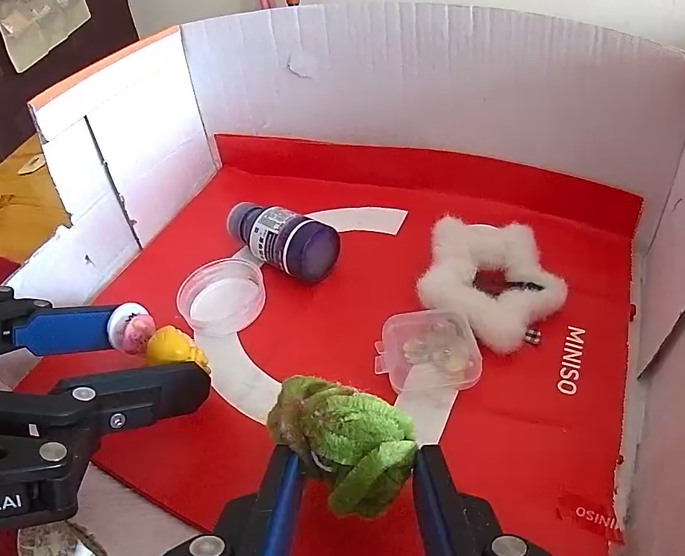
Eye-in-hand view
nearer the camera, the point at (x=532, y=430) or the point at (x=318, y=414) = the point at (x=318, y=414)
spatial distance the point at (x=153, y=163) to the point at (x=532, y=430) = 24.3 centimeters
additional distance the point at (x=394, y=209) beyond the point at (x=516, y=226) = 5.0 centimeters
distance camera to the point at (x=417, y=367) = 16.8 centimeters
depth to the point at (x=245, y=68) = 24.9 centimeters
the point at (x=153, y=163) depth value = 25.4 centimeters
